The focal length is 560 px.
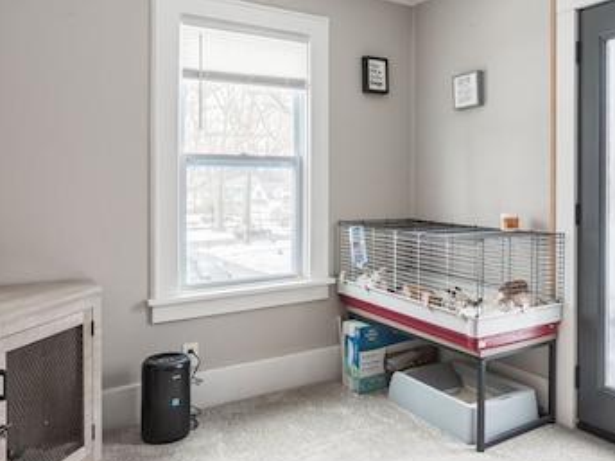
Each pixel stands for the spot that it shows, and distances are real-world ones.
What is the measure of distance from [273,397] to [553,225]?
6.15 ft

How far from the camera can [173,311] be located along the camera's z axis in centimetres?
317

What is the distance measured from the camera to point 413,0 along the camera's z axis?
380 centimetres

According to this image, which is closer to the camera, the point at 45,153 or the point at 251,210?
the point at 45,153

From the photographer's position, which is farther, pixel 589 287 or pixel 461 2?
pixel 461 2

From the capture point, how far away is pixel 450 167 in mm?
3578

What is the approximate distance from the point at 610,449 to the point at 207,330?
2170 mm

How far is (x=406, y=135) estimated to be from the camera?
387 cm

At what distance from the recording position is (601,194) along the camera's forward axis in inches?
104

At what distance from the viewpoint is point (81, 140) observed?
2.92 m

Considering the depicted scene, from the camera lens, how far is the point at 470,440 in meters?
2.69

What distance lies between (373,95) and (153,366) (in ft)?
7.00

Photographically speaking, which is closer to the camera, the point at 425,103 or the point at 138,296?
the point at 138,296

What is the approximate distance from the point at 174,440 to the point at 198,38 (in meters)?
2.10

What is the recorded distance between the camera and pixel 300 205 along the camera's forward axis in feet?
11.7

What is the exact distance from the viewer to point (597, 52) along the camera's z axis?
2.60m

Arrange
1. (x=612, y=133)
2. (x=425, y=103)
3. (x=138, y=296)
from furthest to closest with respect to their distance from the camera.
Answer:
(x=425, y=103) → (x=138, y=296) → (x=612, y=133)

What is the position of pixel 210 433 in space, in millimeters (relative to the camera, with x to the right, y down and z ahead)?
(-471, 1011, 2944)

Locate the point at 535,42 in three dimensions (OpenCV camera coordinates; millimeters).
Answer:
(1241, -1026, 2923)

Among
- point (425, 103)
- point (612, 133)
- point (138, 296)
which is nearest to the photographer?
point (612, 133)

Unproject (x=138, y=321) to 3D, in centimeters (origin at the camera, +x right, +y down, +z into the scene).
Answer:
(-87, 48, 312)

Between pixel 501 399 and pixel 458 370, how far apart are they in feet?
2.02

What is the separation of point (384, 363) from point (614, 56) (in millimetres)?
2136
